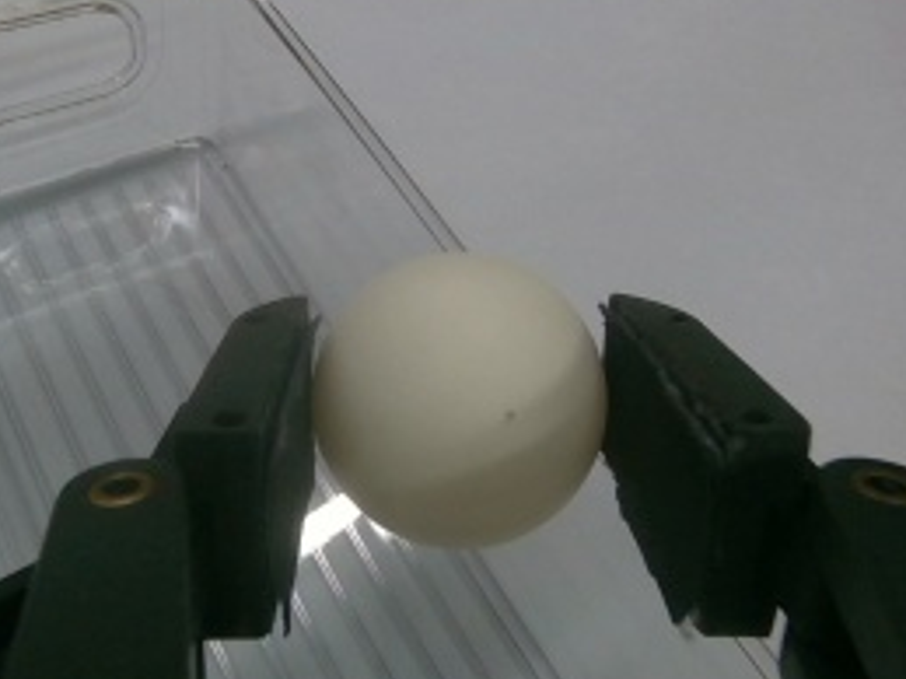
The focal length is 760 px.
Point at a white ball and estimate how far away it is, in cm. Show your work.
Position in the image: (459, 386)
Edges: (459, 253), (459, 544)
Span in the image = 544 - 253 = 291 px
Physical span ≈ 3.5 cm
Distance from the camera = focal length · physical span / span in the image = 760 · 3.5 / 291 = 9.1 cm
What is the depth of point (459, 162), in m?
0.265
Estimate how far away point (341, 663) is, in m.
0.174
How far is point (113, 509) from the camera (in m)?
0.066
